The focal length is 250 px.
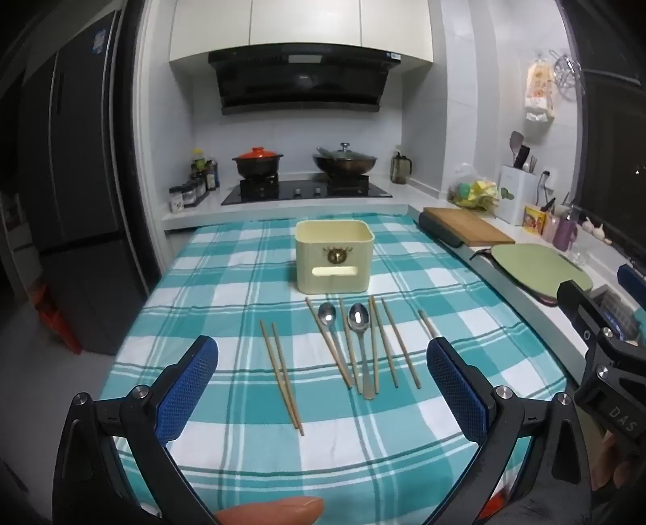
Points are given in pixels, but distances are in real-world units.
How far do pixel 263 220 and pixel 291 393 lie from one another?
2.362 ft

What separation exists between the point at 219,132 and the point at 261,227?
2.632 ft

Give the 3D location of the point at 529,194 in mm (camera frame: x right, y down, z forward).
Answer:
(881, -306, 744)

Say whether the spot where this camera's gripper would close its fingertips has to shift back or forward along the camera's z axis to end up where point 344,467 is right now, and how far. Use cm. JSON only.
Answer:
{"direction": "forward", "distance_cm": 9.0}

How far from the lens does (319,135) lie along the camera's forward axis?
4.265ft

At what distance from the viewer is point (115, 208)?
0.72m

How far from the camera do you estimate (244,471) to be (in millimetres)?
210

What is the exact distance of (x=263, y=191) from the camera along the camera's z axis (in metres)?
1.09

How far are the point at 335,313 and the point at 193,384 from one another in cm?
39.3

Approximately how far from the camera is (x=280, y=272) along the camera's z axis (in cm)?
61.2

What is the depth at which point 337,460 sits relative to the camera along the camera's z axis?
9.06 inches

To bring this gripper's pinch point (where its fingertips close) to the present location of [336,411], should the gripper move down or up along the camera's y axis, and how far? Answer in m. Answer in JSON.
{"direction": "down", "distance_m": 0.160}

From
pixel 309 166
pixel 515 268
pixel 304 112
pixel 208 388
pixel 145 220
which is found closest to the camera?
pixel 208 388

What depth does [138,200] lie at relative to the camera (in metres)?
0.72

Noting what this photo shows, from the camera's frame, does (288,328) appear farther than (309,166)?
No

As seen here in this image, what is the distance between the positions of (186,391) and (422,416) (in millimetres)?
320

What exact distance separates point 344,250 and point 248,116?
116.9cm

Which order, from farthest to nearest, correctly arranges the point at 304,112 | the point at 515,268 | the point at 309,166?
the point at 309,166
the point at 304,112
the point at 515,268

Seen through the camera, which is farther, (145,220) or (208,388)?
(145,220)

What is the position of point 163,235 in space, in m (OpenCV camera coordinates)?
(-0.638, -0.128, 0.858)

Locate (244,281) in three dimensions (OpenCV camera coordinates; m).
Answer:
(-0.184, 0.033, 0.574)

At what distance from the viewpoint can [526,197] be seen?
0.75 metres

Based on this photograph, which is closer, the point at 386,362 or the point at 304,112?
the point at 386,362

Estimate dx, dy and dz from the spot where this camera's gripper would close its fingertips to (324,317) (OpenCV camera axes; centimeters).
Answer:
(0.5, 5.7, 32.0)

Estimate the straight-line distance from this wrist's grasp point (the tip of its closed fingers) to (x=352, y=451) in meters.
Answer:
0.22

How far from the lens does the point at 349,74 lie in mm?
982

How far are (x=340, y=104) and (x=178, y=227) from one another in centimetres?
107.1
